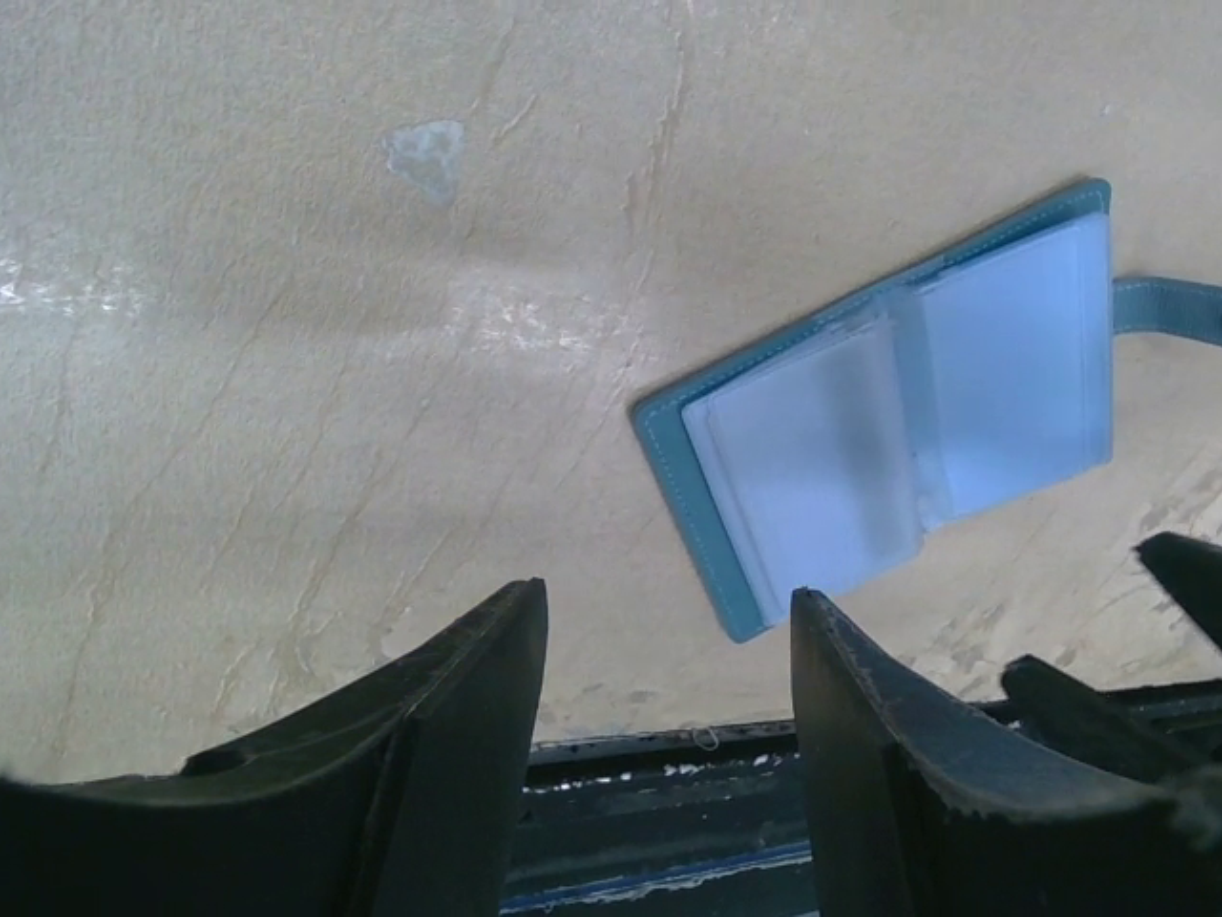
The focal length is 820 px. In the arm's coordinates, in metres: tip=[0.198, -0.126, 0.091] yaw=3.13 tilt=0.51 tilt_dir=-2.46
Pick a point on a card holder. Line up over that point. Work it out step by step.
Card holder: at (919, 405)
Spot straight below the gripper: (550, 409)
Error right in the picture ≈ 0.111 m
Error up in the picture ≈ -0.015 m
Picture right, in the arm's axes = (cos(yaw), sin(yaw)) = (cos(3.13), sin(3.13)) = (-1.000, 0.012)
Picture up, in the arm's axes = (-sin(yaw), cos(yaw)) = (-0.012, -1.000)
Move = error right · picture right + error up · picture up = 0.111 · (-1.000, 0.012) + (-0.015) · (-0.012, -1.000) = (-0.111, 0.016) m
Goal = tip + move = (0.198, -0.126) + (-0.111, 0.016) = (0.087, -0.110) m
Distance to move = √((-0.111)² + 0.016²) = 0.112 m
Lined up before the move (within 0.02 m)? 0.112 ≥ 0.02, so no
